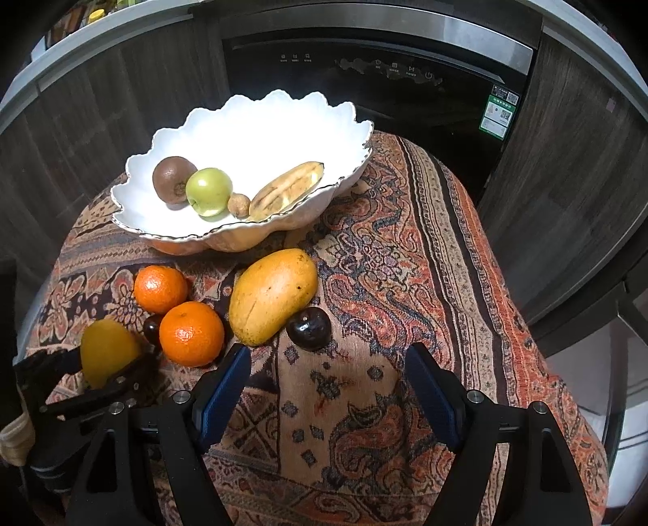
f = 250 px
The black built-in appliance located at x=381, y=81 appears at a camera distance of 0.31 meters.
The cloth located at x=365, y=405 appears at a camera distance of 0.15 meters.
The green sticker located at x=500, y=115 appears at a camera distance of 0.25 meters.
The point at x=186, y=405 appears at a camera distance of 0.07 meters.
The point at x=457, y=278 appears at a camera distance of 0.20 meters.
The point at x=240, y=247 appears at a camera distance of 0.17 meters.
